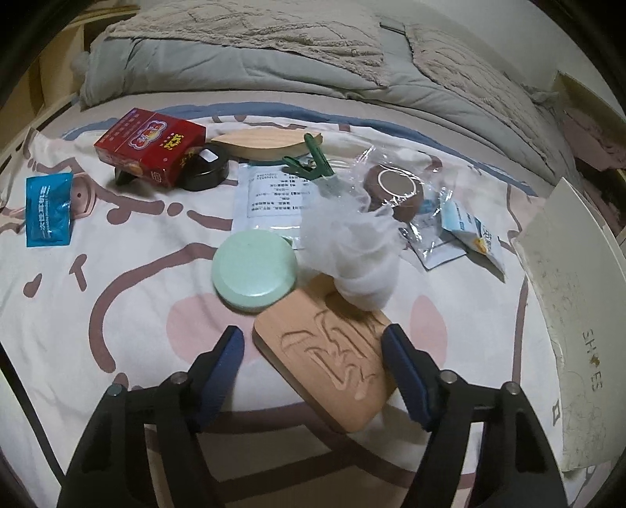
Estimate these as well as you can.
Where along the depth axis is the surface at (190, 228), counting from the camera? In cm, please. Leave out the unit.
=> 14.2
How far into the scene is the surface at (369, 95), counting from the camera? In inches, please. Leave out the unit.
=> 16.5
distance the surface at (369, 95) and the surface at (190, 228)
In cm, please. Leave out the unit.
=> 49.6
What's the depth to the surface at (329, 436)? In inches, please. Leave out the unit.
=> 3.6
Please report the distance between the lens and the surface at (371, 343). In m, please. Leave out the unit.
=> 0.109
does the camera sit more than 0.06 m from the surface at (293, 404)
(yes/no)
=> Yes.
